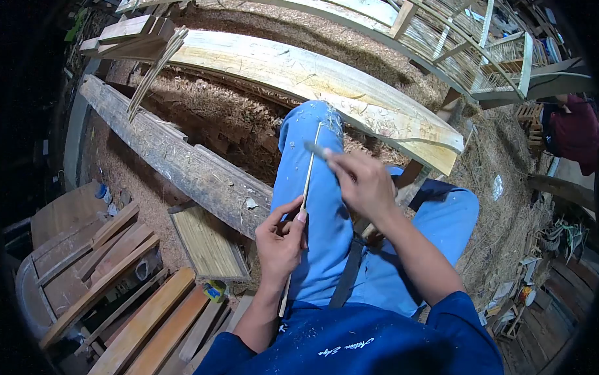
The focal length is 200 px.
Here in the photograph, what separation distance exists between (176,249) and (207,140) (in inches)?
33.10

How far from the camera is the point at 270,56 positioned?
404 mm

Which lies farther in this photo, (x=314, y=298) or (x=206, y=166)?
(x=206, y=166)

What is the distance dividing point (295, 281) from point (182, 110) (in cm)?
103.1

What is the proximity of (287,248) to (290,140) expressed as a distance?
19.0cm

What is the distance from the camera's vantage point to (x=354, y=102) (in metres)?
0.390

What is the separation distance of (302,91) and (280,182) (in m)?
0.215

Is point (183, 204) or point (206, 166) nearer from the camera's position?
point (206, 166)

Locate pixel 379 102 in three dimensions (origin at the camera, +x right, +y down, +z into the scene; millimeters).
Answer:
(174, -186, 385)

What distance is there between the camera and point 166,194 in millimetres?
1211

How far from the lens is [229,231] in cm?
78.1

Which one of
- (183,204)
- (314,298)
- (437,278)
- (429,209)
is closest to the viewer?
(437,278)

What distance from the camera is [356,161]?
297 millimetres

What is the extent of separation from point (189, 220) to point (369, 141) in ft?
2.919

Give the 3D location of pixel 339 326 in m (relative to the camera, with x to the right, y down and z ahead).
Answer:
(0.058, 0.205, 0.241)

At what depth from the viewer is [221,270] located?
84.4 cm

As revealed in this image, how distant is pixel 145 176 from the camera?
122.1cm

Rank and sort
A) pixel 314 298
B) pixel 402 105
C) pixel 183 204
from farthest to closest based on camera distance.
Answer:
pixel 183 204, pixel 402 105, pixel 314 298

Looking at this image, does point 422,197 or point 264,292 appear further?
point 422,197

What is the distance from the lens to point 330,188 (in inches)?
13.58

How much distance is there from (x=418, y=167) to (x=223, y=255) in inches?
32.63

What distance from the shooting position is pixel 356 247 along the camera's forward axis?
14.90 inches

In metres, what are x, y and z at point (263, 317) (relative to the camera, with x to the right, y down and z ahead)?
(-0.064, 0.227, 0.293)
